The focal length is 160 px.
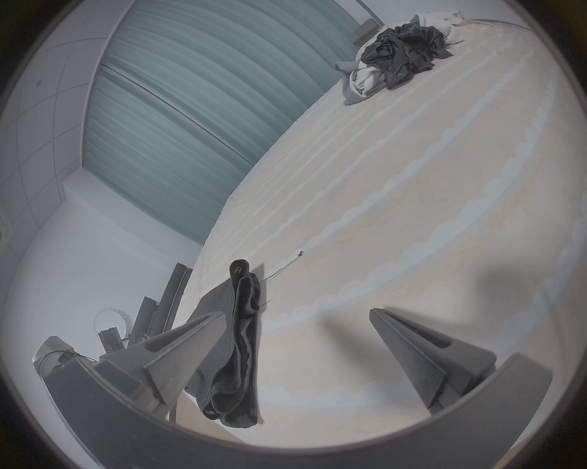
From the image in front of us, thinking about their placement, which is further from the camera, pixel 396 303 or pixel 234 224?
pixel 234 224

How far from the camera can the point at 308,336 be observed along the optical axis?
0.410ft

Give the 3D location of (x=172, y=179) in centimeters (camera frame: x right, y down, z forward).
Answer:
(-148.6, -68.2, 159.1)

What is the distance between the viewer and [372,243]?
12.9 cm

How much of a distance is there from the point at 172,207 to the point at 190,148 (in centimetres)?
94.7

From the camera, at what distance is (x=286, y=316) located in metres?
0.159

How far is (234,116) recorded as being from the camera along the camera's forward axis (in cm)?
121.7

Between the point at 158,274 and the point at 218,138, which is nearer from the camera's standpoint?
the point at 218,138

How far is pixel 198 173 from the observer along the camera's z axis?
1594mm

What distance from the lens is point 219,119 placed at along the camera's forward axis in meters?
1.216

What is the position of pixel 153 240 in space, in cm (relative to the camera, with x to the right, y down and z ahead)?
(-201.8, 8.6, 181.4)

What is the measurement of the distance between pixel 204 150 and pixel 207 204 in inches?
27.88

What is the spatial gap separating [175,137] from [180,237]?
150.1 centimetres

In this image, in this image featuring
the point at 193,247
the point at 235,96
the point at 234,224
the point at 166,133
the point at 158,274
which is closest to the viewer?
the point at 234,224

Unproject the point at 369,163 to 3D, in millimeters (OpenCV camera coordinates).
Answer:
(99, -92, 182)

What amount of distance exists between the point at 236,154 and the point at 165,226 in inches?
65.80

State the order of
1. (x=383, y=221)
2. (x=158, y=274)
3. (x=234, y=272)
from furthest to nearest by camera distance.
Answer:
(x=158, y=274) > (x=234, y=272) > (x=383, y=221)

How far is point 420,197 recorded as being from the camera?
11.1 cm

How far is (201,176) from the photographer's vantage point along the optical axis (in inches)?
63.93

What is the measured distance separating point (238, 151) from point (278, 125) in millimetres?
491

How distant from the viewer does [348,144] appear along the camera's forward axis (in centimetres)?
24.8

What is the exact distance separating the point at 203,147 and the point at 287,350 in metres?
1.875

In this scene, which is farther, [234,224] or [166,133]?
[166,133]
